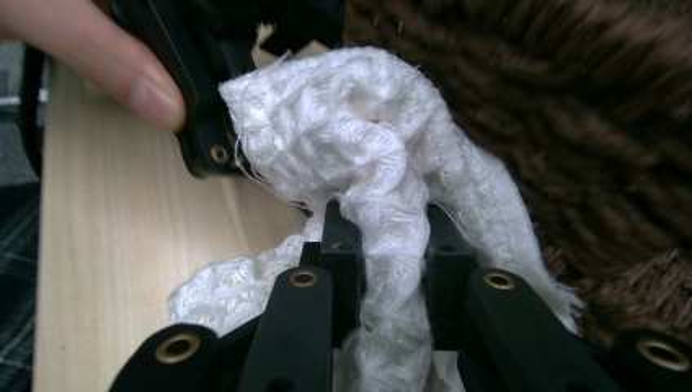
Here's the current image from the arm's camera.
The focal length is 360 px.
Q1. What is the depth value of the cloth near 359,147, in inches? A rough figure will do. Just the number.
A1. 3

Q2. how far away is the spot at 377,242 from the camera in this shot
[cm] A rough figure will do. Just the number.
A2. 8

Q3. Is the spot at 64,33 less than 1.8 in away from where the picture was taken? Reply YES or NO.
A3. NO.

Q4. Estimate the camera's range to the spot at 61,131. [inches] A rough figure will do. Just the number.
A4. 7

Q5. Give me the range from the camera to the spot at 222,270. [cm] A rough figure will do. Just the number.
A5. 10

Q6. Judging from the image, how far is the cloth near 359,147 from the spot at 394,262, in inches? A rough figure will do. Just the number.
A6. 1

